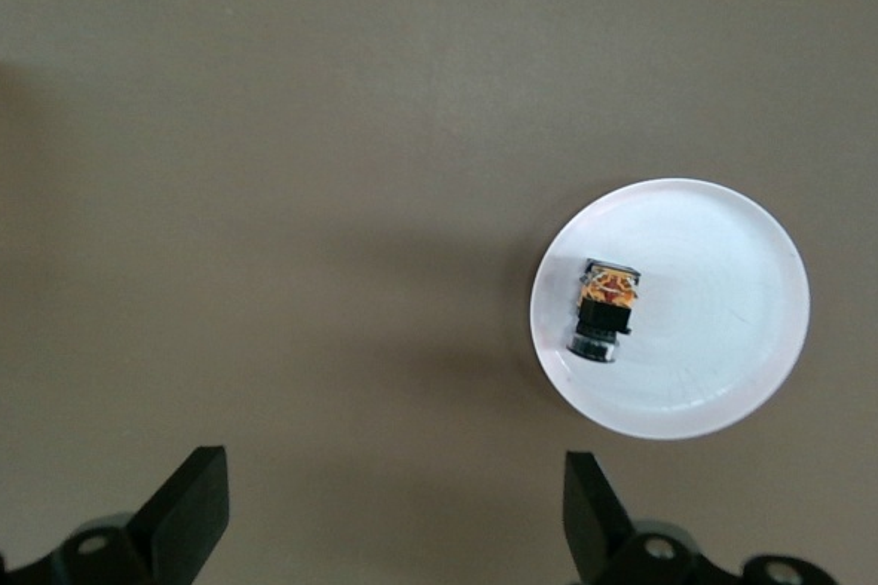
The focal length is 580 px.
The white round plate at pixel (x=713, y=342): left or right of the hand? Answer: Right.
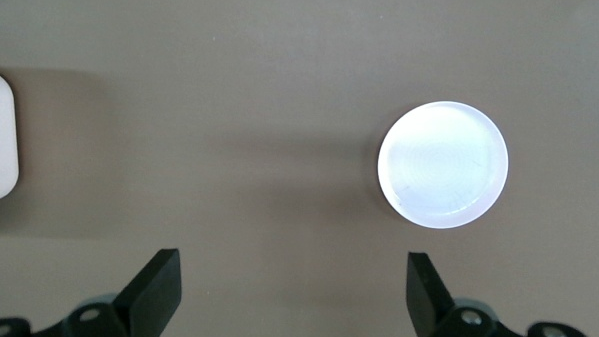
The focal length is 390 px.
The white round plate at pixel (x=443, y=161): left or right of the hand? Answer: Right.
